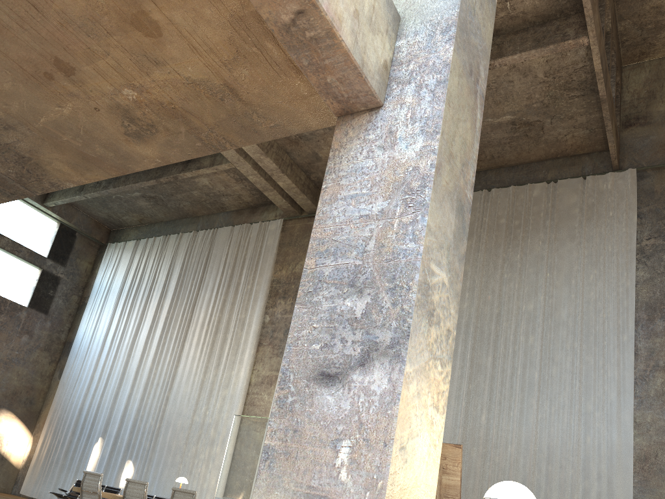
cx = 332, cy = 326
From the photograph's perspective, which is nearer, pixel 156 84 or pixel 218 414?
pixel 156 84

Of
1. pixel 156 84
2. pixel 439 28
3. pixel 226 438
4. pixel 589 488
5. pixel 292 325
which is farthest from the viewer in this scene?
pixel 226 438

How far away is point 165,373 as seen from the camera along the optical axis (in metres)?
16.0

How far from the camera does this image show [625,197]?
1129 centimetres

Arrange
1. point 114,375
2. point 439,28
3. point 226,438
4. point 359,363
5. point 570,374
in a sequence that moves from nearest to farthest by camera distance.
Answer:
1. point 359,363
2. point 439,28
3. point 570,374
4. point 226,438
5. point 114,375

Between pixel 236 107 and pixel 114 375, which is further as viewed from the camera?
pixel 114 375

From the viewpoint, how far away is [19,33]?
4.18m

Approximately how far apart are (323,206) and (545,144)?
10496mm

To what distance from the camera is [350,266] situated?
3081 millimetres

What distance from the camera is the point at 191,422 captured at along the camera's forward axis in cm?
1480

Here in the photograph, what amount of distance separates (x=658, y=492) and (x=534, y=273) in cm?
461

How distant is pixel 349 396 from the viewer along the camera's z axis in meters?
2.77

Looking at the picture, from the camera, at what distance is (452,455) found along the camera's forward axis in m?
3.47

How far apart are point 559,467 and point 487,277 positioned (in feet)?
13.7

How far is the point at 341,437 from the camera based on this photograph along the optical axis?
2.71 metres

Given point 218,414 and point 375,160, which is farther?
point 218,414

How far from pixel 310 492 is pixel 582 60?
33.6 ft

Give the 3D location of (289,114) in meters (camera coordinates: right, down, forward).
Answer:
(-0.34, -1.66, 4.46)

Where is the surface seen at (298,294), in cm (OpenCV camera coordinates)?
(-19, -18, 319)

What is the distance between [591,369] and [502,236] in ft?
11.5

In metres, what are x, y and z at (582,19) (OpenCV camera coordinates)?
(4.01, -4.92, 9.14)

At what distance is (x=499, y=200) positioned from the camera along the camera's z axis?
1271 cm

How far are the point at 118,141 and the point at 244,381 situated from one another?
9710 millimetres
